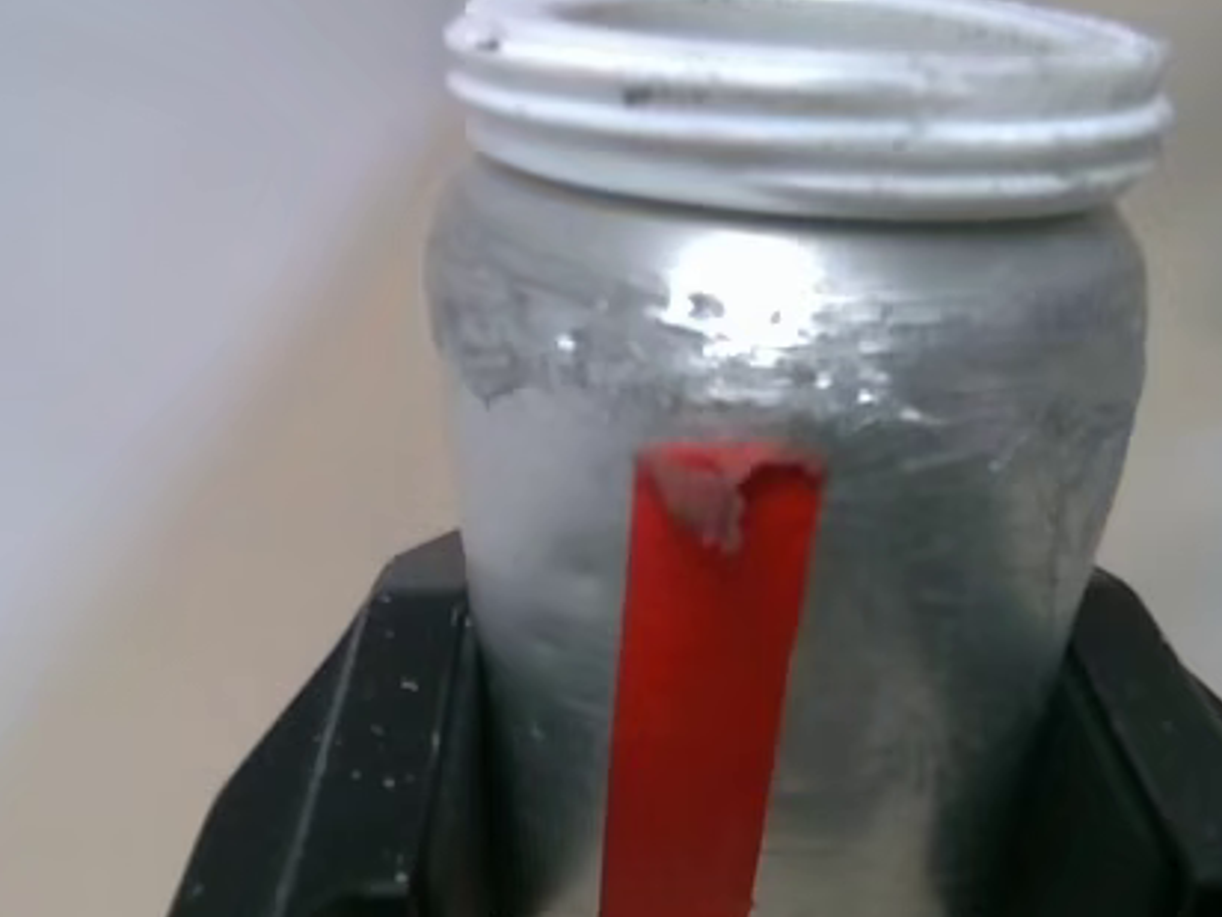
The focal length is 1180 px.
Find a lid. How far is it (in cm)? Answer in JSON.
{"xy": [748, 90], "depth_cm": 5.5}
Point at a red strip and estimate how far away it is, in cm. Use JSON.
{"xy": [722, 511], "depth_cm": 5.7}
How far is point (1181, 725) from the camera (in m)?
0.067
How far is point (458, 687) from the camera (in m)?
0.069
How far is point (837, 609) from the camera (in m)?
0.060
